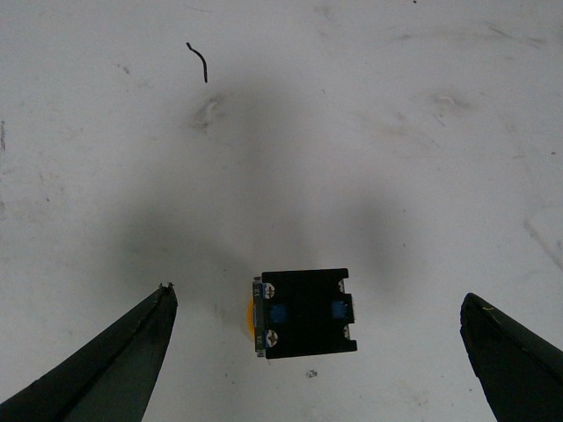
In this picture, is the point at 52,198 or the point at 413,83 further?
the point at 413,83

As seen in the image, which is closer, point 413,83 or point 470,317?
point 470,317

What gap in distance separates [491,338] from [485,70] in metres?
0.257

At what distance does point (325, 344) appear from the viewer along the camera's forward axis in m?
0.123

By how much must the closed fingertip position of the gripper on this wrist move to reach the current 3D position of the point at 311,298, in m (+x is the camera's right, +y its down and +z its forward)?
(0.002, 0.009, 0.025)

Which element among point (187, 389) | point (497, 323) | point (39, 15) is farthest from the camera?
point (39, 15)

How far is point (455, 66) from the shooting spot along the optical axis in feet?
0.878

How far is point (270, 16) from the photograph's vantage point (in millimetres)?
256

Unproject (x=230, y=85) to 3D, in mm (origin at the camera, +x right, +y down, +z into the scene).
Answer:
(-34, -87, 233)

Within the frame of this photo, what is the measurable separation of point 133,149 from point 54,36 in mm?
98

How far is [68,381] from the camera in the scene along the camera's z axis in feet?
0.212

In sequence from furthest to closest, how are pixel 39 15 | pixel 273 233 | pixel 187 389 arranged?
pixel 39 15
pixel 273 233
pixel 187 389

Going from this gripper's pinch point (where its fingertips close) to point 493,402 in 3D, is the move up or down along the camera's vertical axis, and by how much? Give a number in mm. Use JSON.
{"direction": "down", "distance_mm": 25}

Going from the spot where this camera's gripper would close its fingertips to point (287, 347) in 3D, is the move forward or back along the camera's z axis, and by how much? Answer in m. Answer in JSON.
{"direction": "forward", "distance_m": 0.019}

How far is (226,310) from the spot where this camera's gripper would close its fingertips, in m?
0.100

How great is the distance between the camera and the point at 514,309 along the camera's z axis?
21.4cm

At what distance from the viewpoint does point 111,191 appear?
0.657ft

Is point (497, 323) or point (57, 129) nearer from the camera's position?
point (497, 323)

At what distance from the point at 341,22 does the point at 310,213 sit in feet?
0.513

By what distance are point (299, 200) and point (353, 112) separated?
77 mm

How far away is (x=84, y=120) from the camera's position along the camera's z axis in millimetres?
211

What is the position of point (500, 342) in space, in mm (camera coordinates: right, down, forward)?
(52, 30, 83)

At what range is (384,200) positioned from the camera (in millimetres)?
223

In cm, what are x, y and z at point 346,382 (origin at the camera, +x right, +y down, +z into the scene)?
(3.4, 8.9, 18.7)

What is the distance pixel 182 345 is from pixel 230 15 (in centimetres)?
22.3

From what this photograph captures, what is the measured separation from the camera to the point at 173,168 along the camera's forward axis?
210mm

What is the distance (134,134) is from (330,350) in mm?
171
